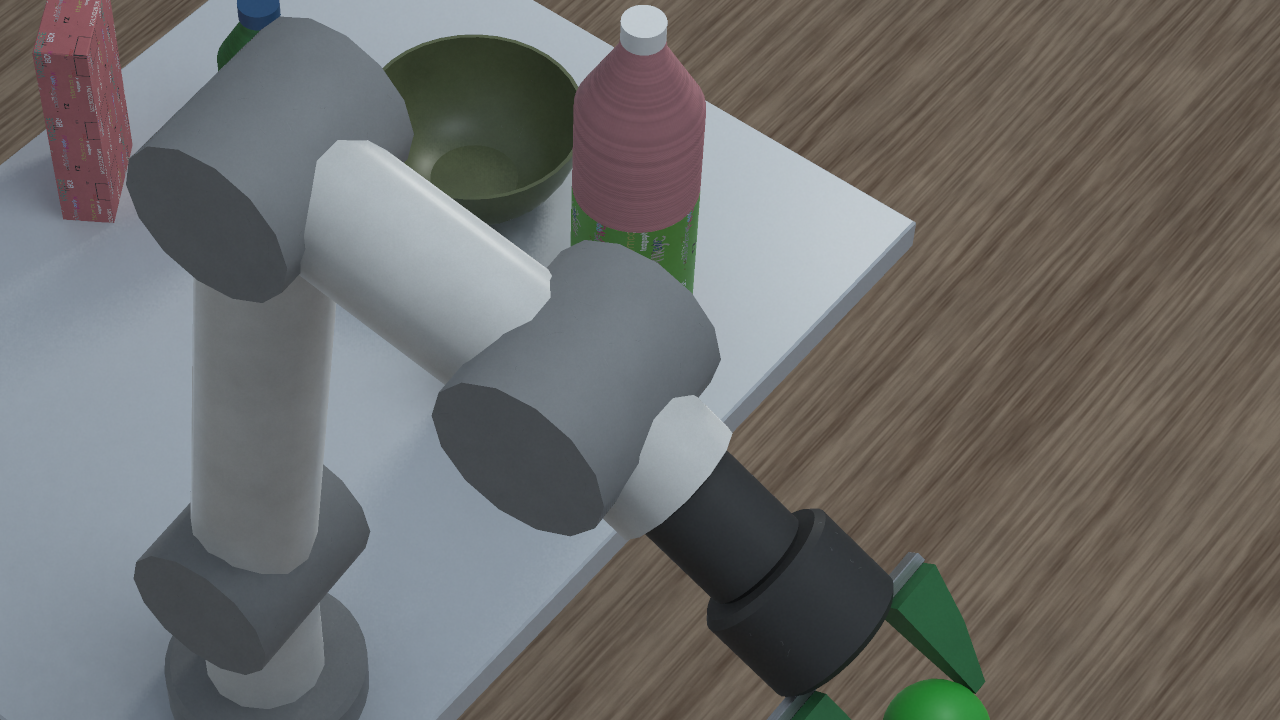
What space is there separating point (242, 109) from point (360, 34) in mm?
868

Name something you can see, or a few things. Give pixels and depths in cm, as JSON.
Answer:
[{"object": "box", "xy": [83, 106], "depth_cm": 205.1}]

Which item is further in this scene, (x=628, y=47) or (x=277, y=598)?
(x=628, y=47)

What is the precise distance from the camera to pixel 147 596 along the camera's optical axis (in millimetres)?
1778

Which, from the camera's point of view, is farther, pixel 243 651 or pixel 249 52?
pixel 243 651

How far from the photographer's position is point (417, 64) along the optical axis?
2.180 metres

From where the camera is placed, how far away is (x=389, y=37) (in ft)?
7.472

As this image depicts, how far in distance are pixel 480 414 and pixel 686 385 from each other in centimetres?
10.4

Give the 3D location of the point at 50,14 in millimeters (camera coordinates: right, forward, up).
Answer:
(-413, 2034, 242)

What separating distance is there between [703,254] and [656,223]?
7.95 inches

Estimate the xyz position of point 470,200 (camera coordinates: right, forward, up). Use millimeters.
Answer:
(-121, 2079, 114)

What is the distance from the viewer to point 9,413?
2.037 m

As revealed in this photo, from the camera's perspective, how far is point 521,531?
198.9 cm

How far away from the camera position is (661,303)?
4.626ft

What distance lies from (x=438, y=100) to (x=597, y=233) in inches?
11.26

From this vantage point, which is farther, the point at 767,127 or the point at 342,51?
the point at 767,127

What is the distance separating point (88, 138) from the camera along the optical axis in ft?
6.814

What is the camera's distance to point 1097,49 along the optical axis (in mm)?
3187
